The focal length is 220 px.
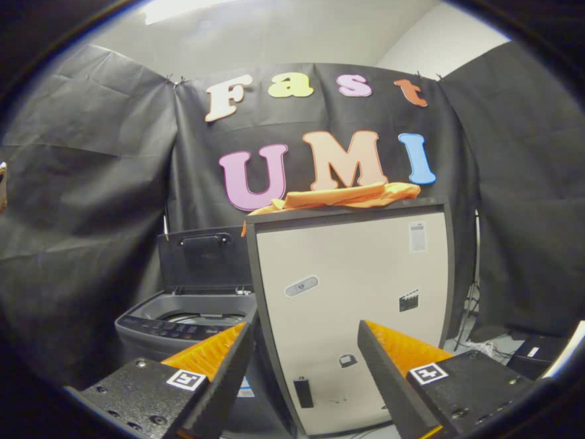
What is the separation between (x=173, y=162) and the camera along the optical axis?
33.04 inches

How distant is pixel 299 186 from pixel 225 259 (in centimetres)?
43.5

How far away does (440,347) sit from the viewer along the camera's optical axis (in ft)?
1.012

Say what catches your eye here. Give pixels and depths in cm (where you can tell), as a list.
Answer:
- washer [175,326]: 36.8 cm
- pale cabinet [352,306]: 31.4 cm
- clothes [341,197]: 32.0 cm
- dark cloth wall [77,239]

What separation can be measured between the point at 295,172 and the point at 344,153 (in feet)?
0.717

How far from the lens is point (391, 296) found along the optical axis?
31.6 centimetres

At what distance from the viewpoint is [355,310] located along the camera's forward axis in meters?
0.314

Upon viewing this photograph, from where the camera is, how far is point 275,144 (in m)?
0.869

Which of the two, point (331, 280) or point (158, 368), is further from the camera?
point (331, 280)

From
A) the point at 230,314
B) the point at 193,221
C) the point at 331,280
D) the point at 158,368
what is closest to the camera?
the point at 158,368

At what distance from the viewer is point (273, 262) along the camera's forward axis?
31.7 centimetres

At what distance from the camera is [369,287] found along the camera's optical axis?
0.317 meters

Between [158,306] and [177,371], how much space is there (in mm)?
647

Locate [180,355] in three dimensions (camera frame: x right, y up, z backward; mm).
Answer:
(-61, -80, -81)

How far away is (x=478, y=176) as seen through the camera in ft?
2.653

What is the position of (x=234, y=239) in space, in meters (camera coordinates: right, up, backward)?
(-0.172, -0.067, -0.626)

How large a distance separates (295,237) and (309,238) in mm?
21

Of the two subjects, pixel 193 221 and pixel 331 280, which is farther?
pixel 193 221
